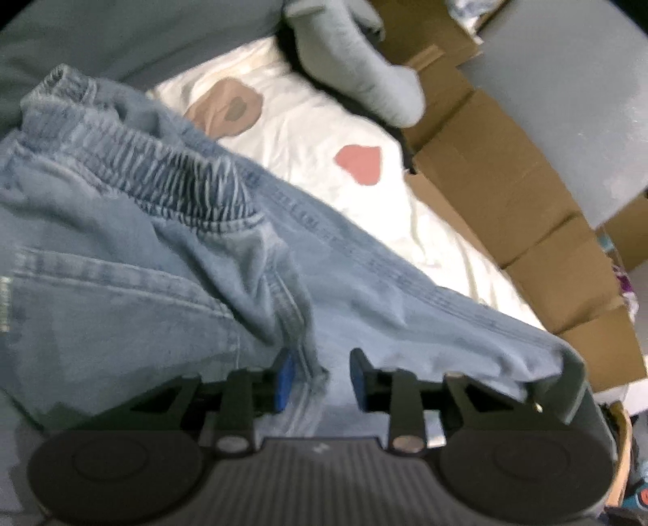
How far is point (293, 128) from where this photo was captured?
29.6 cm

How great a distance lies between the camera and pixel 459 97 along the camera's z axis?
1.358 ft

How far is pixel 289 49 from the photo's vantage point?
1.051ft

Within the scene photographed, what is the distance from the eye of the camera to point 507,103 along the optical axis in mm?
403

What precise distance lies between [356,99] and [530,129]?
0.34 m

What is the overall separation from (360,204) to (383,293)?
0.380ft

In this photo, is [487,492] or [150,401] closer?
[487,492]

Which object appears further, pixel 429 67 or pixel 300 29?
pixel 429 67

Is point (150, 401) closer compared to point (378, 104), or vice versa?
point (150, 401)

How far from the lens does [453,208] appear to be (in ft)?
1.76

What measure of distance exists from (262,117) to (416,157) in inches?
13.45

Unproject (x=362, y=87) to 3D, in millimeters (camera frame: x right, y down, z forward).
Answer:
(58, -252, 332)

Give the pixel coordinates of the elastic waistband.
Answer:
[170, 178]

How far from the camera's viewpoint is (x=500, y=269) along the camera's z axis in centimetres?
54.2

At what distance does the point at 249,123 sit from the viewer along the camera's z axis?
27.7cm

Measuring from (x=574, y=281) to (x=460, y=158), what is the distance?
340 mm

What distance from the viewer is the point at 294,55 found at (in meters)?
0.33

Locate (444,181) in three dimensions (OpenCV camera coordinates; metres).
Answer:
(0.240, -0.193, 0.520)
